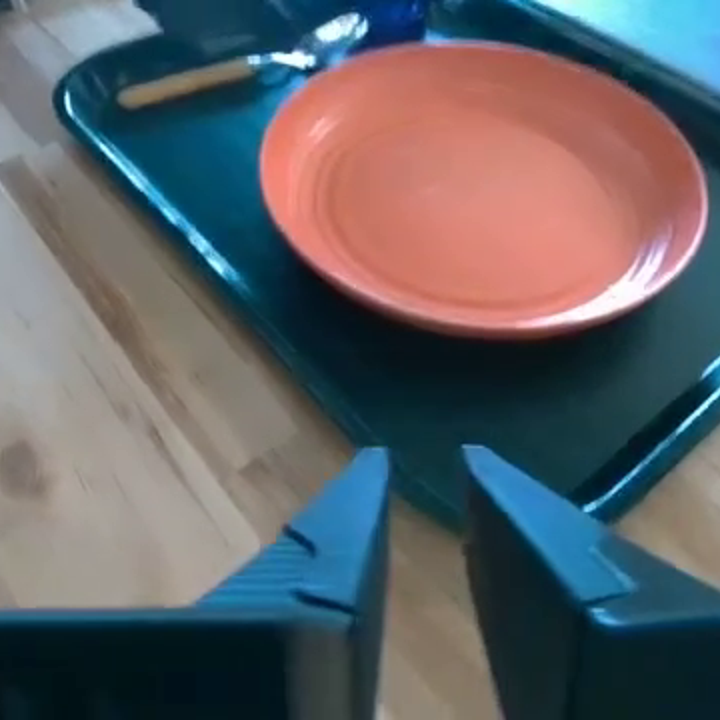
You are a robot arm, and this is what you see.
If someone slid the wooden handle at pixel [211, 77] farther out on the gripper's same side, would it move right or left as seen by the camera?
left
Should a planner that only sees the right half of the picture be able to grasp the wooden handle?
no
